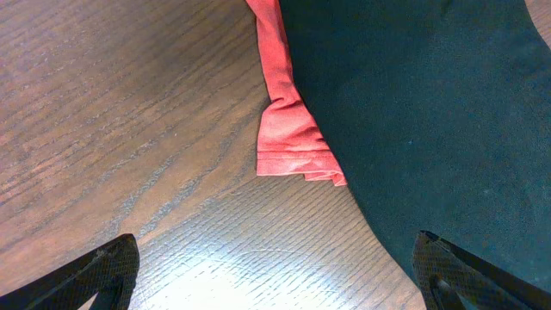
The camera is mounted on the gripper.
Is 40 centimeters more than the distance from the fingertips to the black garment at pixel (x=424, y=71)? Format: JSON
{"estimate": true}
